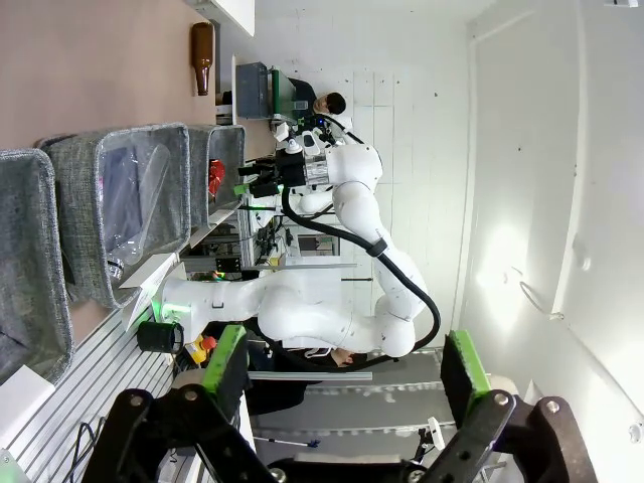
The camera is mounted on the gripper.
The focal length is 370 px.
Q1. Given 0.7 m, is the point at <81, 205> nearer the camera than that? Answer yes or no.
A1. Yes.

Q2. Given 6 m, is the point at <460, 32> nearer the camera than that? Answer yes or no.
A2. Yes.

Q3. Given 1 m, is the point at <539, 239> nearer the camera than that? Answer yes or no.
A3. No.

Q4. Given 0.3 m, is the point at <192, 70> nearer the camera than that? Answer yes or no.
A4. No.

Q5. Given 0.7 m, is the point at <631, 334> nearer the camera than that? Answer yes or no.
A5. No.

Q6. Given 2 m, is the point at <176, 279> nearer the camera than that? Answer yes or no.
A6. Yes.

